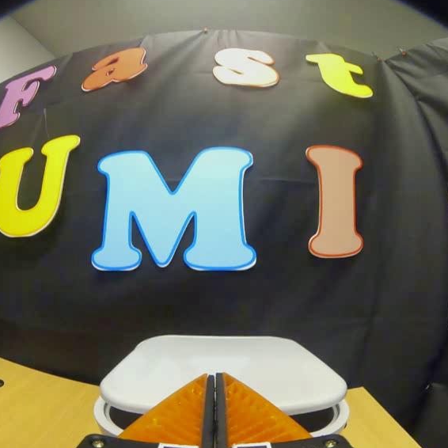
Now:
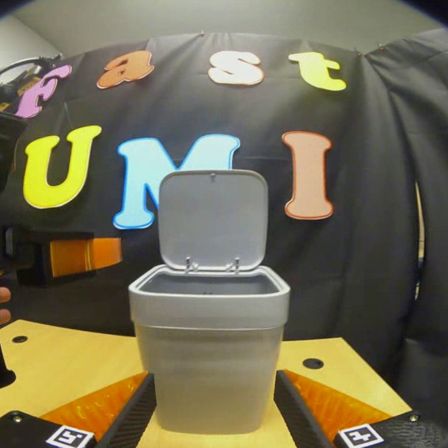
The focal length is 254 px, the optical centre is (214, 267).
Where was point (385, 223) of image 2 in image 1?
[419, 259]
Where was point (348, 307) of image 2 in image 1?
[373, 354]
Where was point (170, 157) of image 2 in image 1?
[162, 177]
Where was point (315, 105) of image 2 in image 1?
[340, 114]
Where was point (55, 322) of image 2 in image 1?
[34, 364]
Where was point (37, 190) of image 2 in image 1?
[7, 214]
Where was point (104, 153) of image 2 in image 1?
[83, 170]
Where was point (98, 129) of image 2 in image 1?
[77, 139]
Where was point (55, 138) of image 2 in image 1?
[29, 151]
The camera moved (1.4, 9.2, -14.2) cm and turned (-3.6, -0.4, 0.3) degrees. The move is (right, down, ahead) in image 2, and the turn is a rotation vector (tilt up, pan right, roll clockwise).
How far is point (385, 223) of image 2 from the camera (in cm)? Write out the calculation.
Same point in image 1: (419, 259)
Lens distortion: too large to triangulate
Estimated depth ≈ 62.0 cm
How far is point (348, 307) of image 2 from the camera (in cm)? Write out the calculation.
Same point in image 1: (373, 354)
Lens distortion: too large to triangulate
Estimated depth ≈ 71.4 cm
